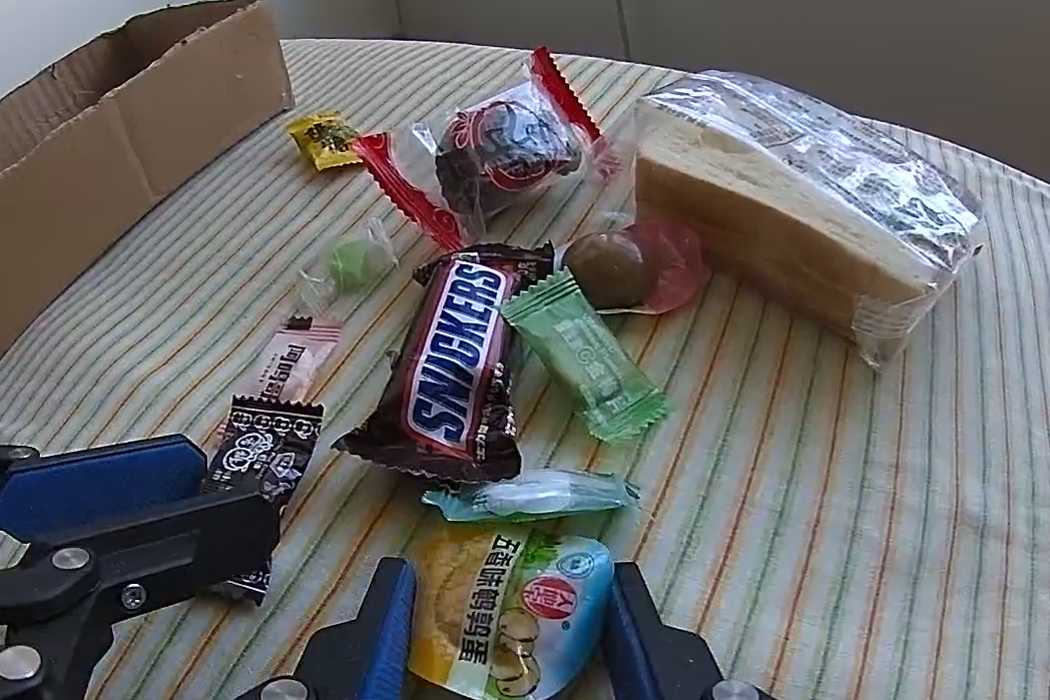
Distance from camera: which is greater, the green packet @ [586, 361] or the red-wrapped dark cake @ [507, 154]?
the red-wrapped dark cake
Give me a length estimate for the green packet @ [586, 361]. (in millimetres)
48 mm
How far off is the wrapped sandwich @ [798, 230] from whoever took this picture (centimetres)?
14.8 cm
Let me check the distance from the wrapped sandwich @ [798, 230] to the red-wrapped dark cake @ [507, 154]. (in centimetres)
9.2 cm
